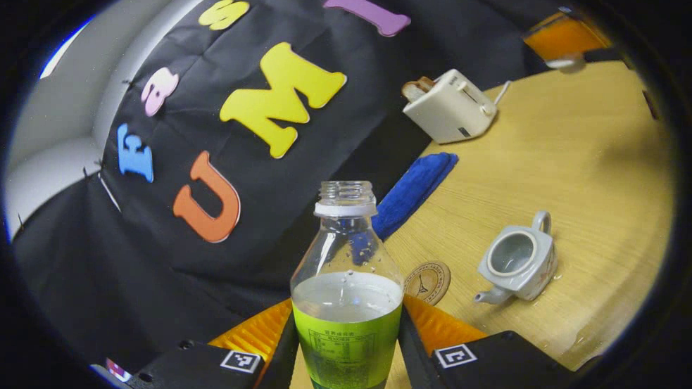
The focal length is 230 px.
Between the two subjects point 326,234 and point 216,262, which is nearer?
point 326,234

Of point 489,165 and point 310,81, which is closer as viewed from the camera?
point 489,165

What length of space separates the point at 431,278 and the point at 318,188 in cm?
39.7

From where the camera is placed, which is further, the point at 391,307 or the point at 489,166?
the point at 489,166

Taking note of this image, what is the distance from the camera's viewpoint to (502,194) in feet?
0.787

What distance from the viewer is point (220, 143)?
22.19 inches

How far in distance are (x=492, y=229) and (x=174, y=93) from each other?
2.999 feet

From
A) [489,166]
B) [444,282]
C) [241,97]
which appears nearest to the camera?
[444,282]

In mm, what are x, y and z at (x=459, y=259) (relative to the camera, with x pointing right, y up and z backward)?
(136, -86, -235)

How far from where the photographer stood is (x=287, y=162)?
1.859ft

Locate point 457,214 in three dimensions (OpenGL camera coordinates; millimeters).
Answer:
(163, -32, -300)

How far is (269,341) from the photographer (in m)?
0.078

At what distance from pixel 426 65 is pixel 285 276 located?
87.4 centimetres

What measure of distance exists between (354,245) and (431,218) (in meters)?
0.285

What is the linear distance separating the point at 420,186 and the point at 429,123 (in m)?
0.181

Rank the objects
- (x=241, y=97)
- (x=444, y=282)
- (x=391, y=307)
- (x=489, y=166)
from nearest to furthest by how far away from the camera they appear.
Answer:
(x=391, y=307), (x=444, y=282), (x=489, y=166), (x=241, y=97)

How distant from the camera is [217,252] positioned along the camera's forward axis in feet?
2.073

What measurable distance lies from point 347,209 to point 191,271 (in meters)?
0.843

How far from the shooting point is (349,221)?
0.106 m

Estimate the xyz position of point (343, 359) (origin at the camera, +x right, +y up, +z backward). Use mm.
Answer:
(-1, -95, -86)

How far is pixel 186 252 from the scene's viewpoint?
632 millimetres

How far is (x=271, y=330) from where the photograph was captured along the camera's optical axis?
8.8cm

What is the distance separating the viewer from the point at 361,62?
526 millimetres
